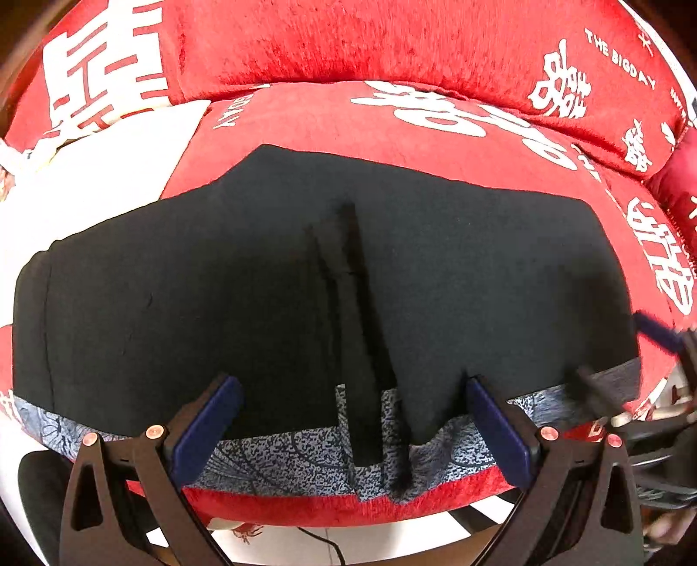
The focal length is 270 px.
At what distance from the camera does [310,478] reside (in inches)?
3.95

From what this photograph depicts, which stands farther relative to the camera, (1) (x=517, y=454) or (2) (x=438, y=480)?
(2) (x=438, y=480)

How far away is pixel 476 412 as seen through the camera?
90 mm

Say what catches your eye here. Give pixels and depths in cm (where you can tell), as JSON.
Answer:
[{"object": "red backrest", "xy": [370, 39]}, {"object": "white cushion", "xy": [87, 173]}, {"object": "red sofa seat", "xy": [330, 117], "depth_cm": 24.0}, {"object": "grey patterned waistband", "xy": [283, 456], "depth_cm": 10.0}]

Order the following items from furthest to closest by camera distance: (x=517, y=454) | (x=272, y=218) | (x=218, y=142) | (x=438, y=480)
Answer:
(x=218, y=142), (x=272, y=218), (x=438, y=480), (x=517, y=454)

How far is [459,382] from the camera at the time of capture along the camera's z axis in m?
0.103

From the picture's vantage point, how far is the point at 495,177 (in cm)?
20.8

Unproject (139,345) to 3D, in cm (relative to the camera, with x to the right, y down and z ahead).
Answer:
(-11.1, 2.6, 10.8)

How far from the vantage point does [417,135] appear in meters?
0.232

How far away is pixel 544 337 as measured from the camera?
110 mm

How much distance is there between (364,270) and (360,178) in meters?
0.063

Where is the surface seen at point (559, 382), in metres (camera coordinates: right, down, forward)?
(0.106, 0.044, 0.102)

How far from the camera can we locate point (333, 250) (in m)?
0.130

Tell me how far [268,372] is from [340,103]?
30.6cm

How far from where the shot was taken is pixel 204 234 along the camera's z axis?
134 millimetres

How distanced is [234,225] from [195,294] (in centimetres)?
4.4

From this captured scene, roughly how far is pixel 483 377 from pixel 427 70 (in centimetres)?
42.2
